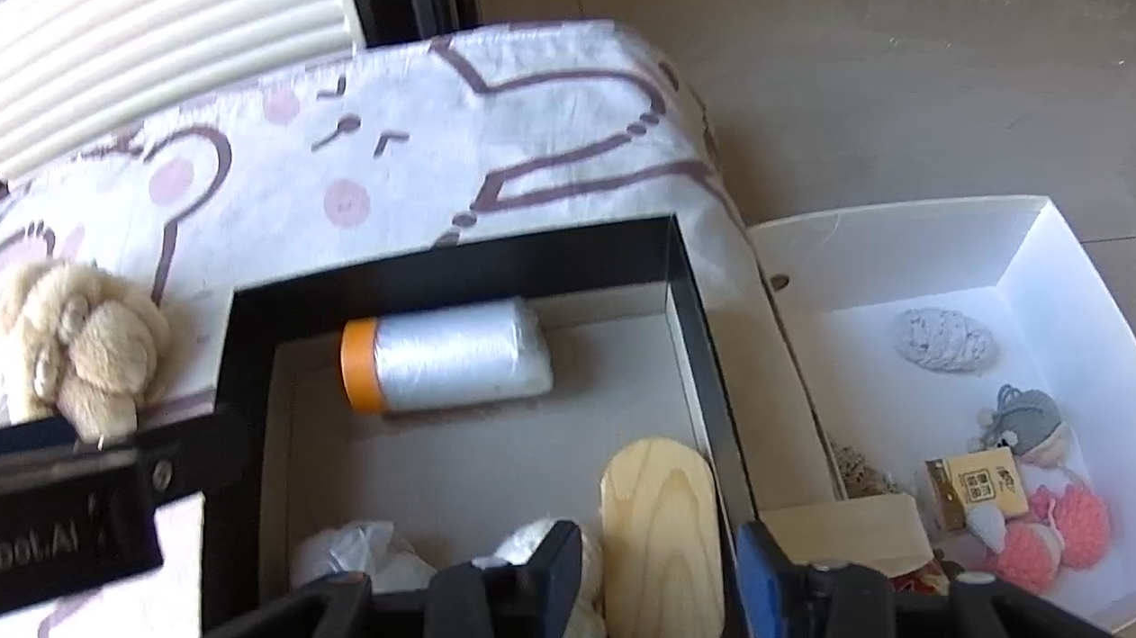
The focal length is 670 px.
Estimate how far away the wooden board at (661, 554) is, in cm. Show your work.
Real span ≈ 4.3 cm
Edge pixels: (604, 556), (720, 552)
Span in the image = √((720 - 604)² + (556 - 552)²) = 116 px
Distance = focal length · real span / span in the image = 670 · 4.3 / 116 = 24.8 cm
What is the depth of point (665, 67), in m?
0.452
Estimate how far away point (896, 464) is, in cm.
45.4
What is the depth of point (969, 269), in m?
0.512
